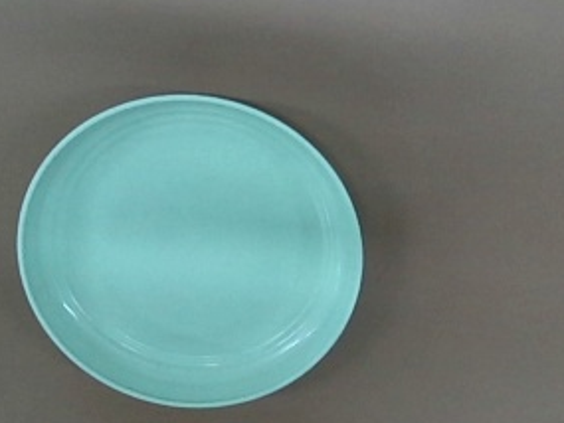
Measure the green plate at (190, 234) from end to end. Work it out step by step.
Real size ≈ 19.5 cm
Endpoints: (18, 251), (361, 251)
Apparent size = 361 − 18 = 343 px
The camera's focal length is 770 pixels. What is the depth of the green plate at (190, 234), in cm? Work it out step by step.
Distance = focal length × real size ÷ apparent size = 770 × 19.5 ÷ 343 = 43.8 cm
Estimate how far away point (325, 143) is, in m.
0.439
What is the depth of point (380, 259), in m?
0.463
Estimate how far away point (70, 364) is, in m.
0.491
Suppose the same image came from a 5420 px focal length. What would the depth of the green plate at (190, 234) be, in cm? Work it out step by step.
Distance = focal length × real size ÷ apparent size = 5420 × 19.5 ÷ 343 = 308.1 cm
